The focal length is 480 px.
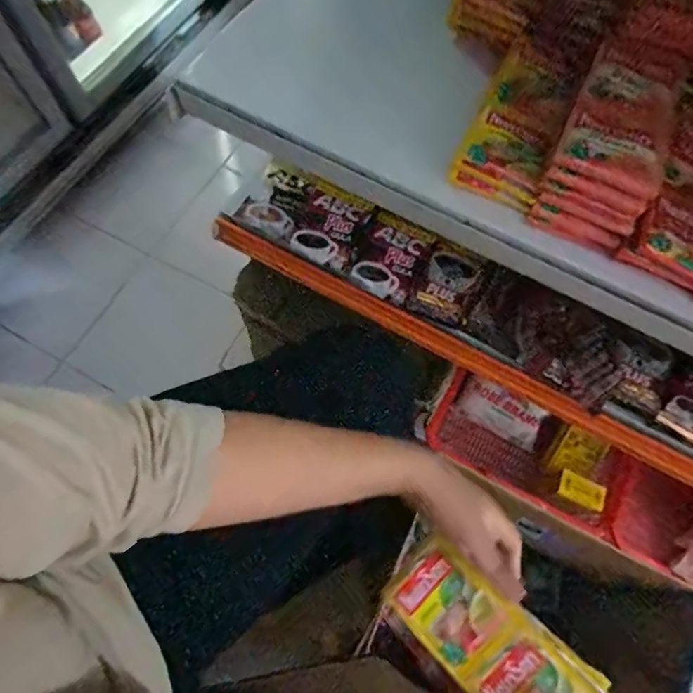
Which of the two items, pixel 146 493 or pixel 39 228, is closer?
pixel 146 493

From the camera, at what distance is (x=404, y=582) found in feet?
1.320

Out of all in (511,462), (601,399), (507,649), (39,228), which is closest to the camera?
(507,649)

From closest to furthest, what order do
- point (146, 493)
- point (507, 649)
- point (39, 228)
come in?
1. point (146, 493)
2. point (507, 649)
3. point (39, 228)

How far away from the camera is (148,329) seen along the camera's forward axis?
3.614 ft

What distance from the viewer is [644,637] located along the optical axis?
556mm

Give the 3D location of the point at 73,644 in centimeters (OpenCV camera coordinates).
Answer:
(-14.0, 15.3, 24.4)

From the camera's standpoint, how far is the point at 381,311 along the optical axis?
57.8 centimetres

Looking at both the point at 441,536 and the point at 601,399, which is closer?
the point at 441,536

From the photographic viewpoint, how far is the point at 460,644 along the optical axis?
38.1 centimetres

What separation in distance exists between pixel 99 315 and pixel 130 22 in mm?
654

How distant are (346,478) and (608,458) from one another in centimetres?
55.4

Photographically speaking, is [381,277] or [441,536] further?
[381,277]

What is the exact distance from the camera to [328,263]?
566 millimetres

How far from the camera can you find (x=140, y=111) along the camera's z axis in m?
1.066

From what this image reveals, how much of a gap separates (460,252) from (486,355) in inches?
4.97

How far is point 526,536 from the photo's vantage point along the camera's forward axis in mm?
636

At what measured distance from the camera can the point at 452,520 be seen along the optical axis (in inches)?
15.10

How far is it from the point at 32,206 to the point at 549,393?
102.2 cm

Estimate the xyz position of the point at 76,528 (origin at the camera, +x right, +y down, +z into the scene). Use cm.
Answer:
(-15.4, 10.4, 27.2)

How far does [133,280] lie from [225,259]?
206 mm

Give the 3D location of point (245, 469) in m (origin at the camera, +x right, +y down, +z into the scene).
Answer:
(-0.079, 0.096, 0.374)

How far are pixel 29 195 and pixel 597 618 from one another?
119.6cm
